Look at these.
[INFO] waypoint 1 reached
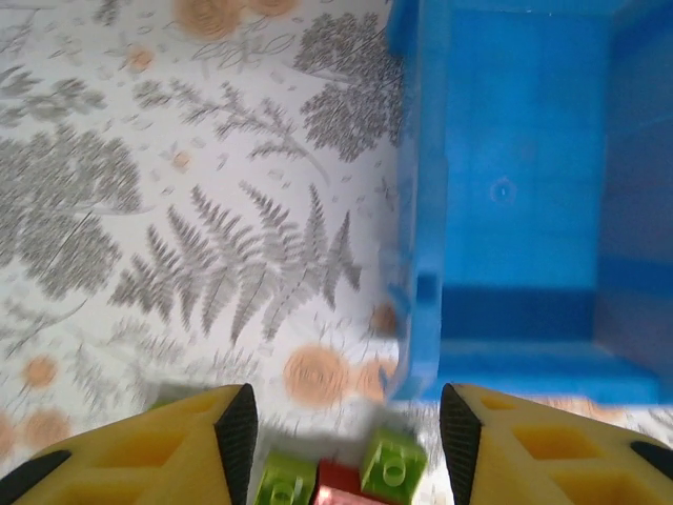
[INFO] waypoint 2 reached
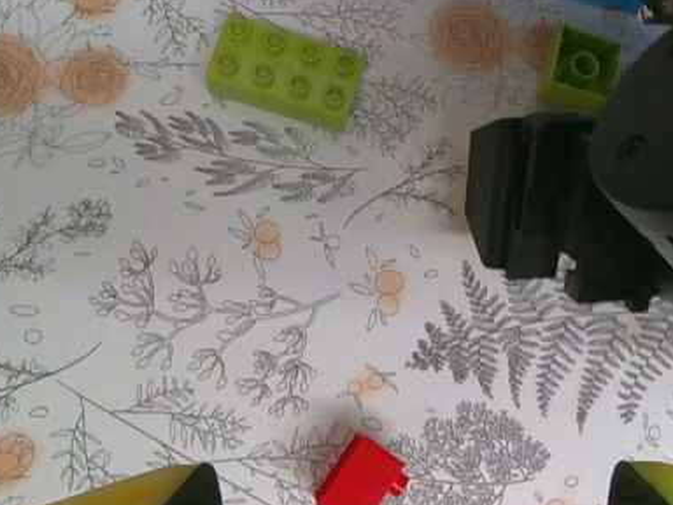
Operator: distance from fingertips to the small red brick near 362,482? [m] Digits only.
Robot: 0.170
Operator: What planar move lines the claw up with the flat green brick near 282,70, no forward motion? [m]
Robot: left by 0.054 and up by 0.010
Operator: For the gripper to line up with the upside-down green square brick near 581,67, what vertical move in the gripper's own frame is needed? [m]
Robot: up by 0.006
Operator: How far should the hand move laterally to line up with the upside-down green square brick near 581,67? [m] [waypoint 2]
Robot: right by 0.083
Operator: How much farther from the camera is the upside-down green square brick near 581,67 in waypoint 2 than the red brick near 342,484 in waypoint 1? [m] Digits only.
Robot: 0.084
